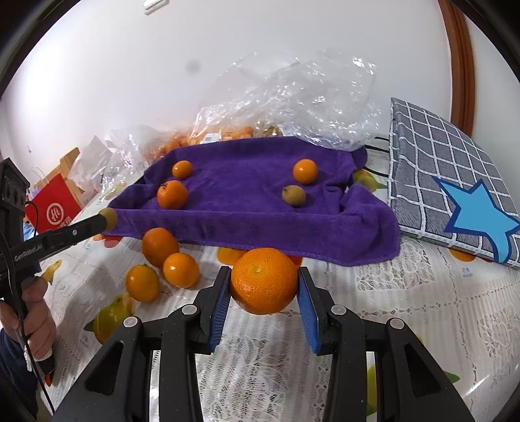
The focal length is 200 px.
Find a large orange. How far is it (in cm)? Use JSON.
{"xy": [264, 277], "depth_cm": 10.0}
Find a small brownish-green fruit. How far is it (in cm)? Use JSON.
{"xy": [293, 194], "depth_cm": 20.8}
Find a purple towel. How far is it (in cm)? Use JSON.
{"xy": [240, 201], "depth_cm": 24.5}
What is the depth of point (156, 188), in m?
0.305
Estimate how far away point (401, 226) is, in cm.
15.8
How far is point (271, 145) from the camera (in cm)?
32.0
